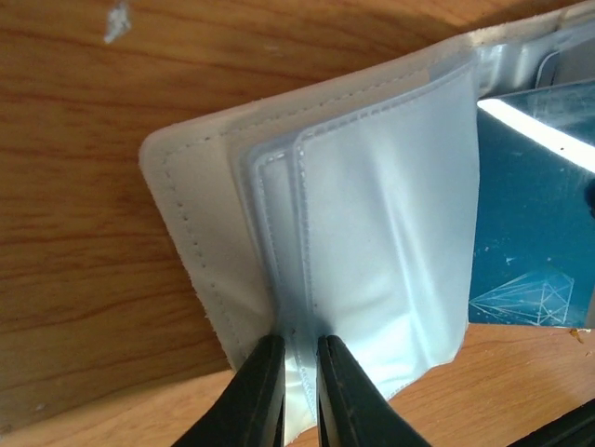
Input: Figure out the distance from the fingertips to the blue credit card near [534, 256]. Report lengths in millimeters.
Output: ~75 mm
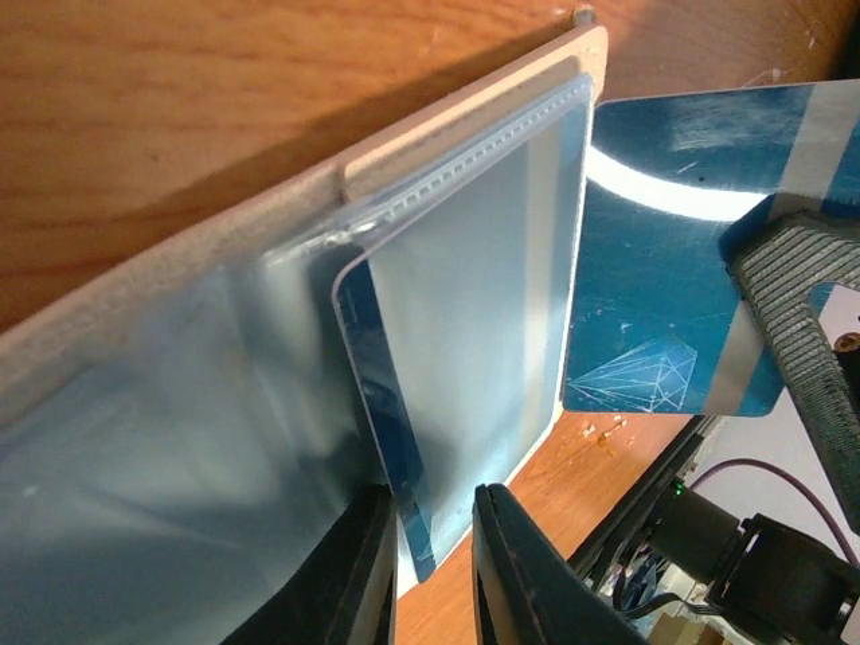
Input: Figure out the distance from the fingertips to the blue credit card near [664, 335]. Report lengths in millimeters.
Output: ~66 mm
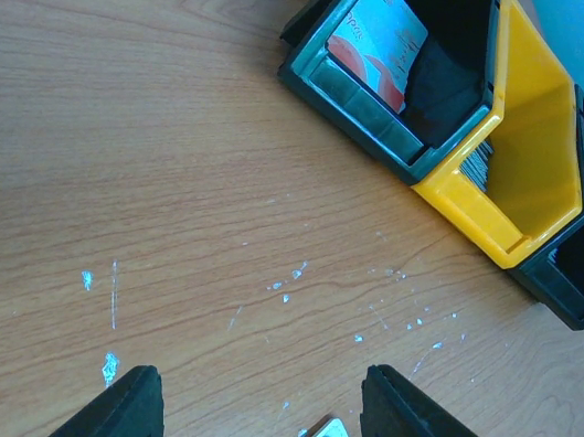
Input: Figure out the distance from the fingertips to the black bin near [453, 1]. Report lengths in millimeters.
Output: ~363 mm
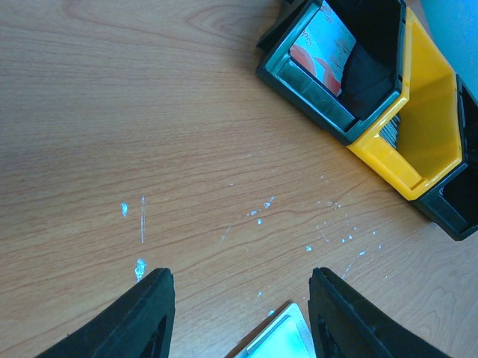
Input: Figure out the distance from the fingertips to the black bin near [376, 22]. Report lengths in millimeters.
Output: ~371 mm
